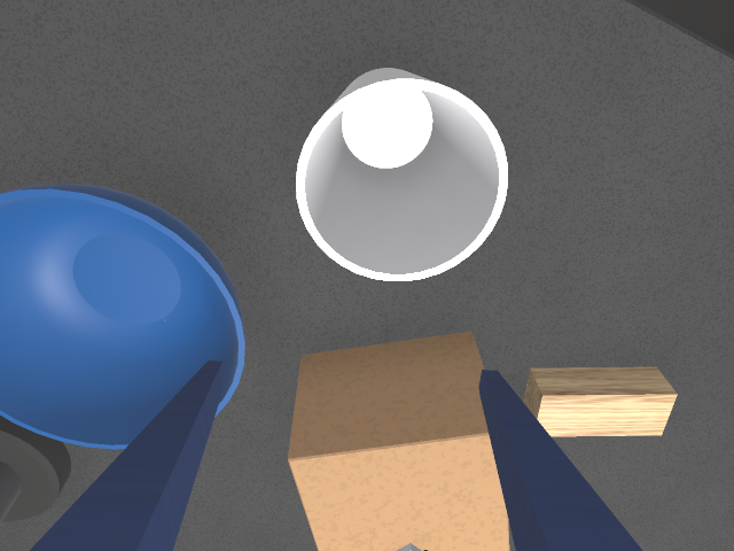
Question: Tell me if the bowl seen at (106, 312) is nearer to the camera than 0.1m.
Answer: No

Question: What is the depth value of pixel (217, 274)?
Answer: Around 0.231m

Question: Give me the direct distance from the cup seen at (400, 177) to the bowl seen at (106, 312).
Answer: Around 0.181m

Question: From where the camera is, is the block seen at (600, 401) the more distant one compared to the cup seen at (400, 177)?
Answer: Yes

